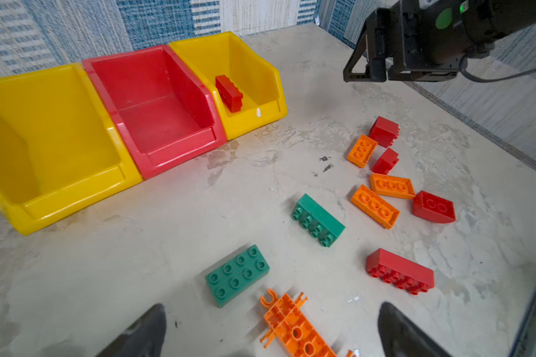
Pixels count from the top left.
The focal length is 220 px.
- Turning the photo upside down by flipping it top to bottom, on which side would the orange plate seen at (x=394, y=187) appear, left or right?
- right
- Treated as a south-up map, would the green brick seen at (x=248, y=268) lie to the south of the orange brick seen at (x=379, y=209)?
- no
- If this photo were rotated 180 degrees, which would then sit nearer the bottom edge, the green brick seen at (x=248, y=268) or the orange brick seen at (x=379, y=209)?
- the orange brick
- If the goal is to get the orange plate seen at (x=394, y=187) farther from the photo's vertical midline, should I tap its left or right side?
- left
- If we keep only the pixel columns to the left of the orange brick seen at (x=379, y=209)'s center, is the green brick seen at (x=248, y=268)'s center kept?
- yes
- Looking from the camera, on which side of the orange brick seen at (x=379, y=209) would you find the green brick seen at (x=248, y=268), right or left?
- left
